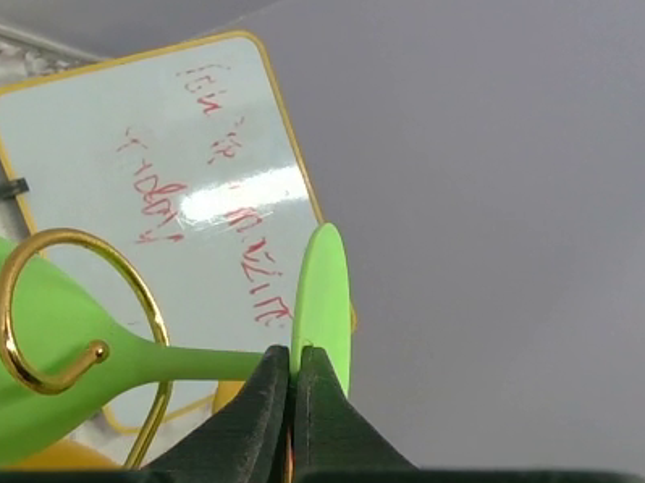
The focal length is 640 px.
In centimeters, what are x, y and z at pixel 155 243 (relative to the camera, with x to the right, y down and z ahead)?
(-16.5, 0.2, 63.0)

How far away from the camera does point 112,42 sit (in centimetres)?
82.1

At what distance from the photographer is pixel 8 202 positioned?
604mm

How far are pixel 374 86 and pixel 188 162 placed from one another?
0.949 feet

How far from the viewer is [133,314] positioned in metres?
0.618

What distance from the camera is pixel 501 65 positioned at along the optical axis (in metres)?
0.768

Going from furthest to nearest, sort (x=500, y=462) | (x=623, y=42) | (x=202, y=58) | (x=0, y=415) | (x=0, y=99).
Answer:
1. (x=500, y=462)
2. (x=623, y=42)
3. (x=202, y=58)
4. (x=0, y=99)
5. (x=0, y=415)

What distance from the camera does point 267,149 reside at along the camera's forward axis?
675mm

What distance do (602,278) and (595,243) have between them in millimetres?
43

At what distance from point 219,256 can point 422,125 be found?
319 millimetres

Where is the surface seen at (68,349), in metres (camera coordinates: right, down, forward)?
(-0.060, 0.026, 0.148)

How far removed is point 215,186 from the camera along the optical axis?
0.654 metres

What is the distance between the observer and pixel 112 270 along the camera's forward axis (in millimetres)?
613

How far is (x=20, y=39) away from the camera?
69.3 cm

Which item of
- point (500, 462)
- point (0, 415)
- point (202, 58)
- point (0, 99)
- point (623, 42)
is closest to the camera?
point (0, 415)

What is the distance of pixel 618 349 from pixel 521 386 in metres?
0.123

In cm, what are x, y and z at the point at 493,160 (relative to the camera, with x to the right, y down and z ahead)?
(20.9, -9.8, 77.8)

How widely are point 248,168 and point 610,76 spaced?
0.428 metres

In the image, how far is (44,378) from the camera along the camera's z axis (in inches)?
5.48

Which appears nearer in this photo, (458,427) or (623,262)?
(623,262)

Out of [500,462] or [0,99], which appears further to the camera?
[500,462]

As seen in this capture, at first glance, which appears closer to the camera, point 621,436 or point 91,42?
point 621,436

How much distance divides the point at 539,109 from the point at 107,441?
61.0cm
